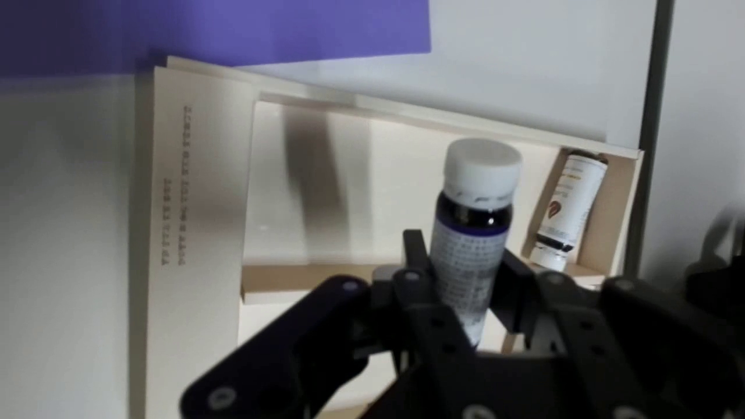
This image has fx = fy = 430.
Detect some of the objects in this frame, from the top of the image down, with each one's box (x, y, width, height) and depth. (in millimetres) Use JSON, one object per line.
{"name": "purple sheet", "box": [0, 0, 431, 77], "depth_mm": 158}
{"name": "wooden tray", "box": [145, 58, 498, 361], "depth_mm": 205}

